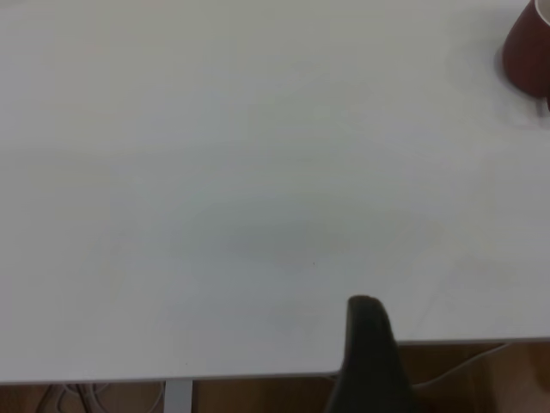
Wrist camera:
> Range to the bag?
Not in view
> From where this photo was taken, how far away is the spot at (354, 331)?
0.107m
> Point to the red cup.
(528, 48)
